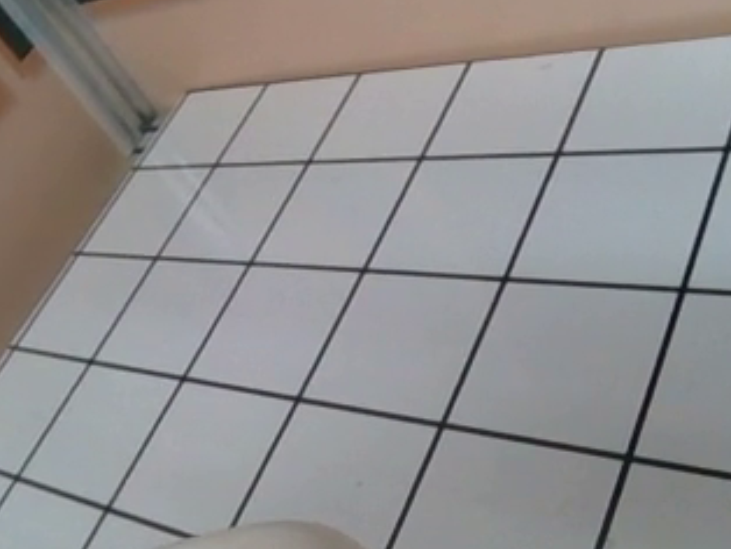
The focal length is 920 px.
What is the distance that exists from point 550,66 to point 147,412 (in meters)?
0.364

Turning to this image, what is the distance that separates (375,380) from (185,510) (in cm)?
13.7

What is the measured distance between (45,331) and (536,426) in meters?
0.428

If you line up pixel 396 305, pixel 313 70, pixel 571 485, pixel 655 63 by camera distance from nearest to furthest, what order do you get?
1. pixel 571 485
2. pixel 396 305
3. pixel 655 63
4. pixel 313 70

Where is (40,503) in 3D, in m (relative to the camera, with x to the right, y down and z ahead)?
(-0.217, 0.154, 0.591)

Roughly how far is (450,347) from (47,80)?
521 mm

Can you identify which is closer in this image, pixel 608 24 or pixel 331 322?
pixel 331 322

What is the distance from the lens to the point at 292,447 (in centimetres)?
53.1

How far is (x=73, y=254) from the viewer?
30.62 inches

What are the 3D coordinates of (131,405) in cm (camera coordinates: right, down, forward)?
(-16.0, 9.0, 61.5)

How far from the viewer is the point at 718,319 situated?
467 millimetres

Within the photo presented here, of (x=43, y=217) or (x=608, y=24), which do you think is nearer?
(x=608, y=24)

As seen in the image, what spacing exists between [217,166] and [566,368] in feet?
1.262

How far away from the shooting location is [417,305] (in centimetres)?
56.1

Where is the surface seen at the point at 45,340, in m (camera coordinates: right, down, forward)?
(-0.256, 0.053, 0.713)

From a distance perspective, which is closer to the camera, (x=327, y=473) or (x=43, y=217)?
(x=327, y=473)

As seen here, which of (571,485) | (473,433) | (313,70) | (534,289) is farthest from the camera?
(313,70)

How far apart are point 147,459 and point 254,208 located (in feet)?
0.721

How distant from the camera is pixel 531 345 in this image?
0.506m

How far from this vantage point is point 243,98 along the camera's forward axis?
2.682ft

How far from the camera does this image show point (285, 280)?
0.631 m

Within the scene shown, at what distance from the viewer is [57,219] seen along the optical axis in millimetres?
856

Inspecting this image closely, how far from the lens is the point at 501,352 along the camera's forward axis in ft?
1.677
